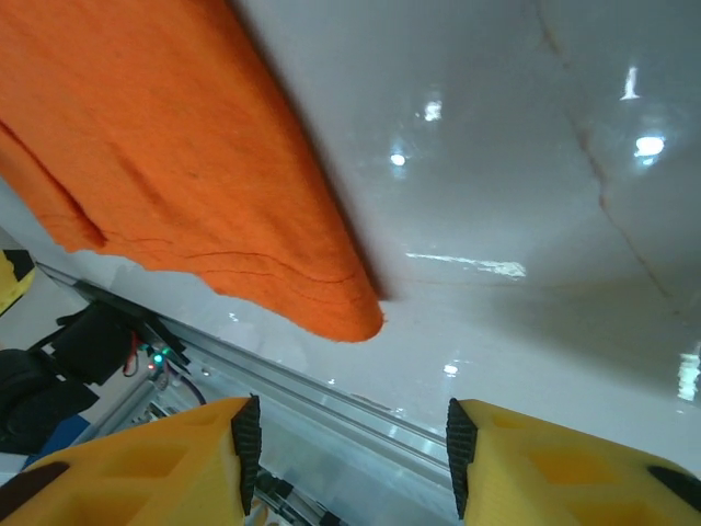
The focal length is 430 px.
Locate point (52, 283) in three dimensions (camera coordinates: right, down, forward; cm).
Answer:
(-46.4, 3.2, 66.8)

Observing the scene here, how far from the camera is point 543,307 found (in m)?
0.087

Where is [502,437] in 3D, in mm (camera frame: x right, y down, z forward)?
(26, 29, 71)

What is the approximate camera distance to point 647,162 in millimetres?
56

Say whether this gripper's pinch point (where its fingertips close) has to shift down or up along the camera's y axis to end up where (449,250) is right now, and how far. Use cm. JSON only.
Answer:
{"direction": "up", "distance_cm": 3.6}

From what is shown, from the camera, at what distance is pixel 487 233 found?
82 mm

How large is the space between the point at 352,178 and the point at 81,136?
132 mm

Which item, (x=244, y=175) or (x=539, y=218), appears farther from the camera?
(x=244, y=175)

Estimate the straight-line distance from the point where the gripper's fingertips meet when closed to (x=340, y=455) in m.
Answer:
0.265

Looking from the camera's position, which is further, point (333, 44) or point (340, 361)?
point (340, 361)

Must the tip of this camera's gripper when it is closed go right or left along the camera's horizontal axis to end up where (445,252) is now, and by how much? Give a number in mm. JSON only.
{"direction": "right", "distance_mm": 20}

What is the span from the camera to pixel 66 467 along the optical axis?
0.204 feet

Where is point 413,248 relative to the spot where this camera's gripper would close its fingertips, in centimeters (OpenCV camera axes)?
(1.3, -3.7, 0.4)

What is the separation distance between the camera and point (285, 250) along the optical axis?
0.118 m

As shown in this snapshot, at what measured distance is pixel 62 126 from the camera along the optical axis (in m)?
0.170

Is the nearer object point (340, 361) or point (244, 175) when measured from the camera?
point (244, 175)

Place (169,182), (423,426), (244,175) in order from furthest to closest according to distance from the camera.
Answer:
(423,426)
(169,182)
(244,175)

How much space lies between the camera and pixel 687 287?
6.6cm

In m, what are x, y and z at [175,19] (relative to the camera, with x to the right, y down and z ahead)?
(-0.034, -0.048, 0.084)

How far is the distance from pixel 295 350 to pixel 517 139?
16.1cm

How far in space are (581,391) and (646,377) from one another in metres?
0.018

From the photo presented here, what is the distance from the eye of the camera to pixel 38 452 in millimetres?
373

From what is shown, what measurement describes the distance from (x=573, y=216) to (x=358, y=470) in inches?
12.52

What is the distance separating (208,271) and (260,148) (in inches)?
3.48

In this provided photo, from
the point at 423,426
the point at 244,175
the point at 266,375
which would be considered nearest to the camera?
the point at 244,175

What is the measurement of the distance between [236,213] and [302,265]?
0.027 metres

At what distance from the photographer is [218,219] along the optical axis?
0.136 meters
